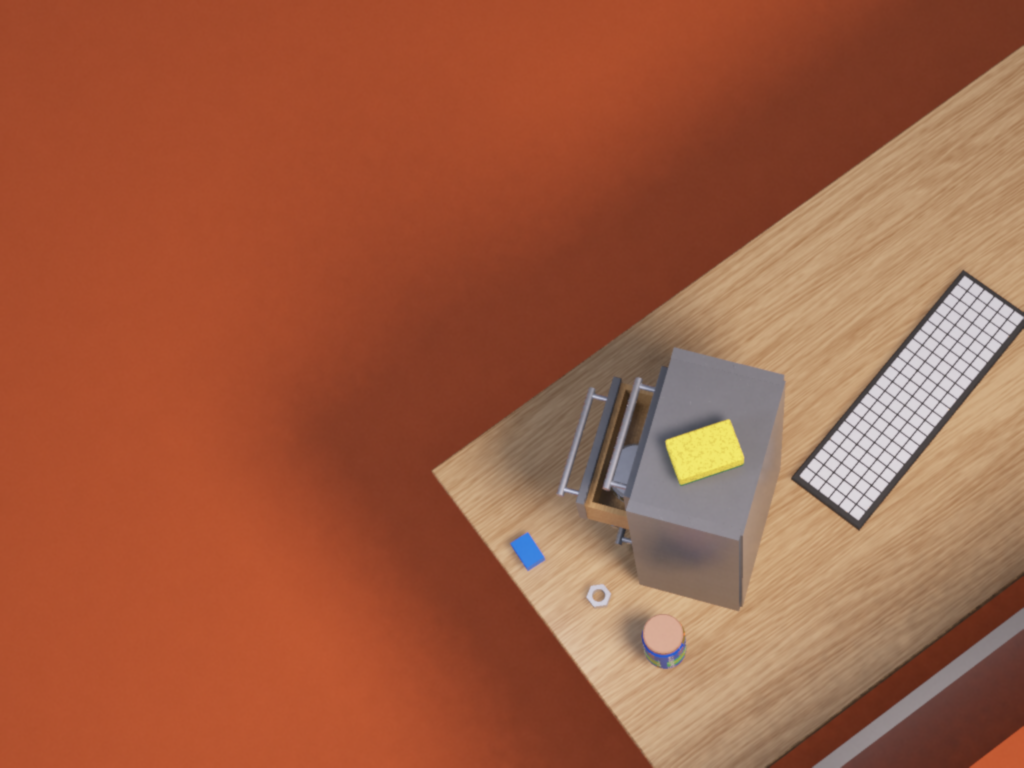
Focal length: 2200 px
How far is the spot at column 145, row 528 from where the picture was taken? Round it. 14 feet
how far apart the keyboard seen at column 910, row 400 and the jar seen at column 664, row 641
Round it. 2 feet
How far into the scene is the block seen at column 527, row 551, counting from the camera? Round it. 11 feet
Judge whether the jar seen at column 664, row 641 lies more than 20 feet away from the camera. True or false? false
